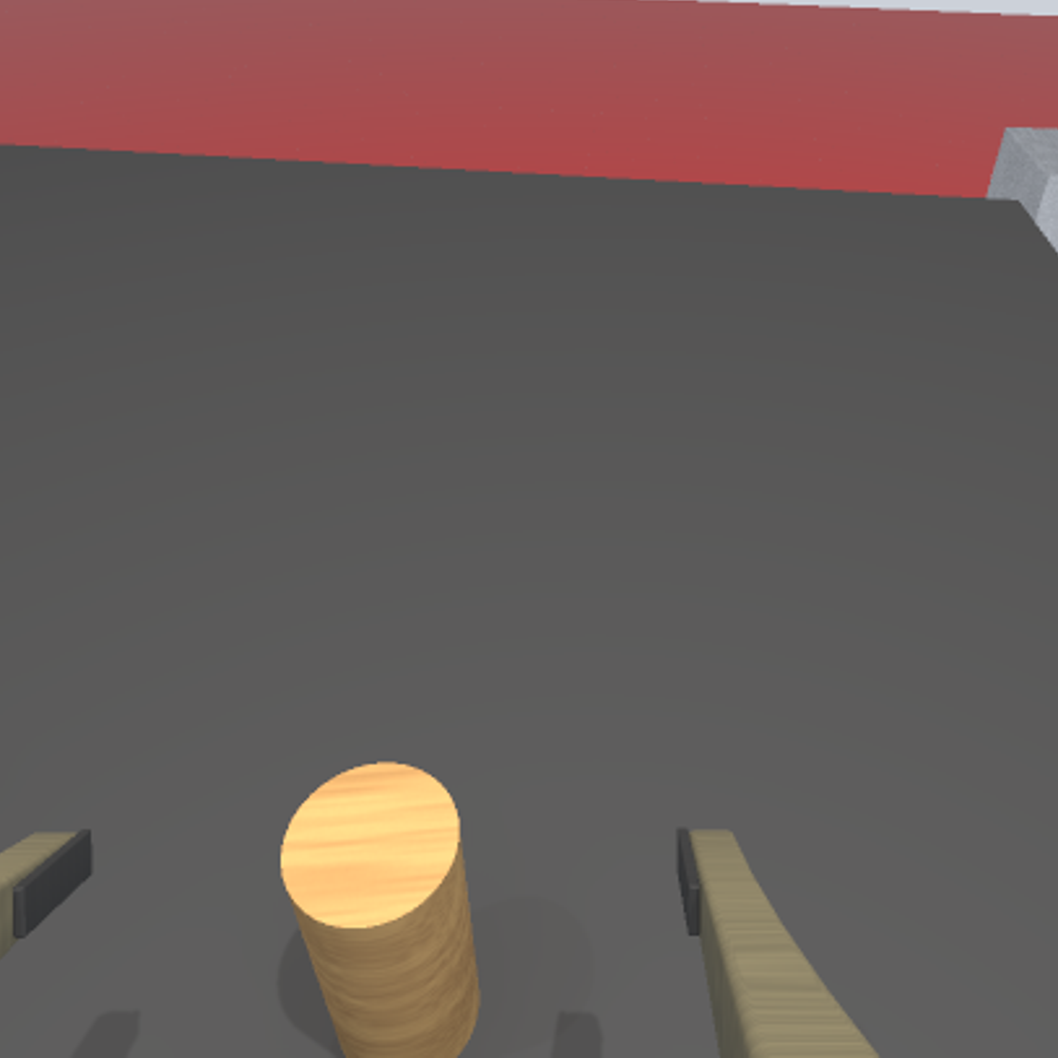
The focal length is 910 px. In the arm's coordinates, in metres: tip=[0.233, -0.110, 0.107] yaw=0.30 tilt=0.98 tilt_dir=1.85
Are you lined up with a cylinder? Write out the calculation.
Cylinder: pixel (386, 911)
Spot straight below the gripper: below the picture
Error right in the picture: about -0.003 m
Error up in the picture: about 0.002 m
Picture right, in the arm's axes = (cos(yaw), sin(yaw)) = (cos(0.30), sin(0.30)) = (0.955, 0.296)
Picture up, in the arm's axes = (-sin(yaw), cos(yaw)) = (-0.296, 0.955)
Move = error right * picture right + error up * picture up = -0.003 * (0.955, 0.296) + 0.002 * (-0.296, 0.955) = (-0.003, 0.001) m
Target = tip + move = (0.233, -0.110) + (-0.003, 0.001) = (0.230, -0.109) m
Distance to move = sqrt((-0.003)^2 + 0.001^2) = 0.003 m
Lined up (within 0.02 m)? 0.003 < 0.02, so yes
